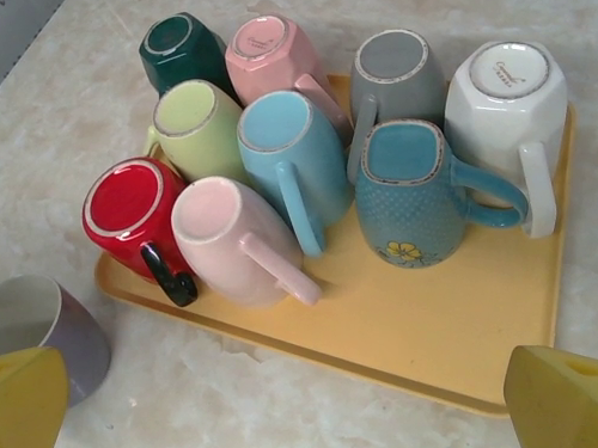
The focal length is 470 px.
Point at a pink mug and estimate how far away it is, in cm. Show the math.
Location: (237, 244)
Opposite edges: (206, 282), (281, 220)
Size in the image = sqrt((281 - 206)^2 + (282 - 220)^2) = 97 px
True size: about 7.0 cm
Distance from the camera = focal length * true size / size in the image = 470 * 7.0 / 97 = 33.9 cm
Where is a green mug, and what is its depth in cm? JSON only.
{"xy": [181, 50], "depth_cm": 40.0}
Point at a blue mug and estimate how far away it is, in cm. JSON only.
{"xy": [415, 206], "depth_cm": 29.4}
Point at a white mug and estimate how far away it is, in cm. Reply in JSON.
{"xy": [507, 92], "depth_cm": 28.4}
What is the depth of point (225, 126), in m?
0.373
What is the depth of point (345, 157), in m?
0.380
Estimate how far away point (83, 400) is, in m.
0.391
